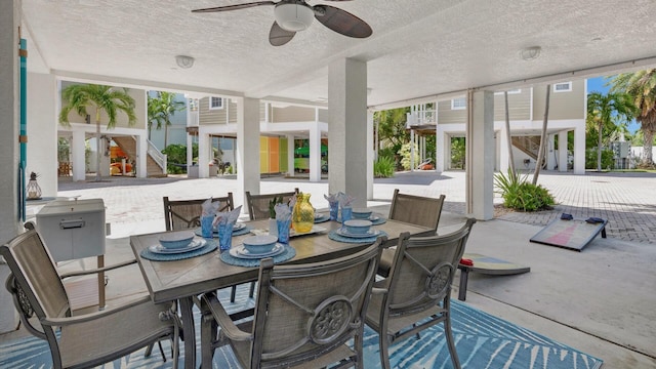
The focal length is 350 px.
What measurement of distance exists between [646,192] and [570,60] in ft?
27.0

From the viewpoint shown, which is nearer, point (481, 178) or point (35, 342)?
point (35, 342)

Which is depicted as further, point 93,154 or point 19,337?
point 93,154

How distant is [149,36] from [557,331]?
4.96 metres

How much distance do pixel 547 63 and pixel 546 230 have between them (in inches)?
98.6

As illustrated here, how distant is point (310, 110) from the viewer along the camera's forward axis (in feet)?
51.0

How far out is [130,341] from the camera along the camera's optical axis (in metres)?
1.65

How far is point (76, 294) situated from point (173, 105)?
2306cm

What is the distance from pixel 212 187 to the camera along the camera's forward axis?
13.0 metres

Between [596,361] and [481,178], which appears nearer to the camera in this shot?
[596,361]

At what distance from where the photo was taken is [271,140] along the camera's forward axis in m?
21.3

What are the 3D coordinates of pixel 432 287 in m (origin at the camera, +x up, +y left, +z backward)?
(-0.54, -0.55, -1.85)

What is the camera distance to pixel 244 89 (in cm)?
722

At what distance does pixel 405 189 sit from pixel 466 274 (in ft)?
28.9

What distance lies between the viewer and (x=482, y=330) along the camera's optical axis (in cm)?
257

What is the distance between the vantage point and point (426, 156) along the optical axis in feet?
83.6

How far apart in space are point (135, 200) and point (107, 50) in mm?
5610

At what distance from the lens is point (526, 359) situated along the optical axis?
2.21 meters

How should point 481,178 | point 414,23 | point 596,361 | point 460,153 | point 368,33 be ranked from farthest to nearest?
point 460,153 → point 481,178 → point 414,23 → point 368,33 → point 596,361

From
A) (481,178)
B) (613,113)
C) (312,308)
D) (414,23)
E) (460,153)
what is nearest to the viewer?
(312,308)

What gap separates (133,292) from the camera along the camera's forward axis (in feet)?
10.8

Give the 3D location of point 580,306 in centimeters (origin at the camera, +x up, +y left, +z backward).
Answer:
(-103, -213, -295)

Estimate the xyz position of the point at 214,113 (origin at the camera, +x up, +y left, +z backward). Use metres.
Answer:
(3.54, 5.62, -17.38)
